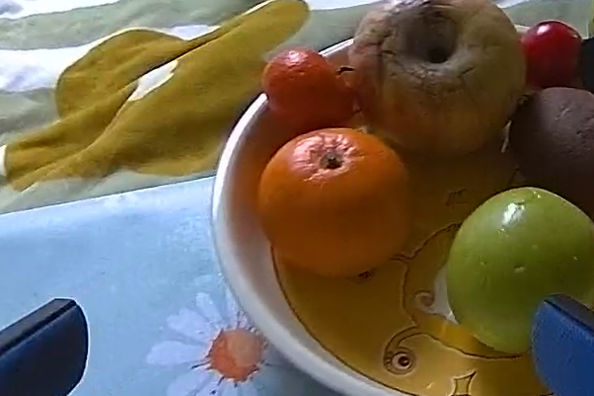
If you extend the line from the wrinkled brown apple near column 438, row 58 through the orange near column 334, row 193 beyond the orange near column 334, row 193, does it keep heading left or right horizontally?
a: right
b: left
b
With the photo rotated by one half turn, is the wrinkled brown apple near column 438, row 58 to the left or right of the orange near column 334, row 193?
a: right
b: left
b
